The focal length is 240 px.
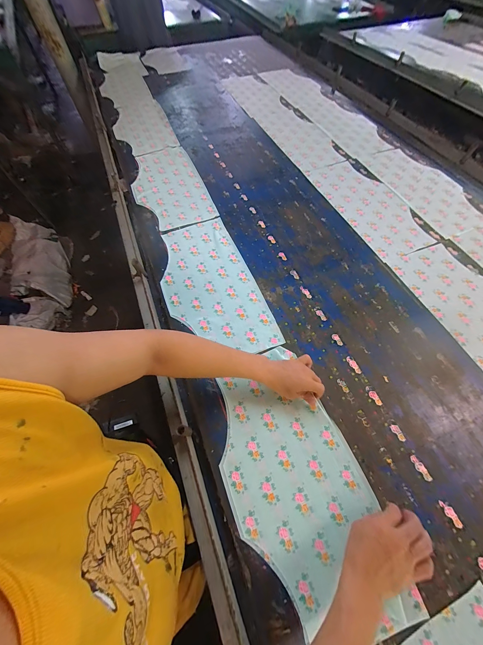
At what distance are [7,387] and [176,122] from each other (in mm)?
1474

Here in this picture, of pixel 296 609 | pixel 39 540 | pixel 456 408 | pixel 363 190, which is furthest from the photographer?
pixel 363 190

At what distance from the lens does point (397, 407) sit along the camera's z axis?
1.734 feet

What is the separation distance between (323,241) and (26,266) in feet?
6.73

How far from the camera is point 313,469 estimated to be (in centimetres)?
47.5

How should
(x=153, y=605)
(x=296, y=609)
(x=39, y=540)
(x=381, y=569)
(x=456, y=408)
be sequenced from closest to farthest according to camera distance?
1. (x=39, y=540)
2. (x=153, y=605)
3. (x=381, y=569)
4. (x=296, y=609)
5. (x=456, y=408)

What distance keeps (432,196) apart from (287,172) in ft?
1.78

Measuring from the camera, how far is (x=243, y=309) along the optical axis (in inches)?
25.87

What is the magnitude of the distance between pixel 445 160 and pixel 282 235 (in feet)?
2.84

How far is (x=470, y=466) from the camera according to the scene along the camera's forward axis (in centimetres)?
47.5

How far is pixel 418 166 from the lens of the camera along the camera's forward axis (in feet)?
3.29

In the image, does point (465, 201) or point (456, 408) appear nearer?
point (456, 408)

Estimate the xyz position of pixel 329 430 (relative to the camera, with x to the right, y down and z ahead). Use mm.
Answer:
(184, 226, 509)

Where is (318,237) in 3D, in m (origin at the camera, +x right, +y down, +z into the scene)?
(0.250, -0.277, 0.793)

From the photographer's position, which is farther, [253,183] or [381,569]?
[253,183]

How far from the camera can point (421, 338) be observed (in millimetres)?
609

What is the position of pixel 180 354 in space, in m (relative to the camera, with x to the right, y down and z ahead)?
(-0.103, 0.054, 0.416)

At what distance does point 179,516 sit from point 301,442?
0.27 m

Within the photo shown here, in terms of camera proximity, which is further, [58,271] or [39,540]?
[58,271]

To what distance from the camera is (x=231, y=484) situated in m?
0.48

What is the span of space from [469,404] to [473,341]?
169mm

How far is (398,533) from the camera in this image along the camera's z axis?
0.37 metres

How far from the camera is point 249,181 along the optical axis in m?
0.96
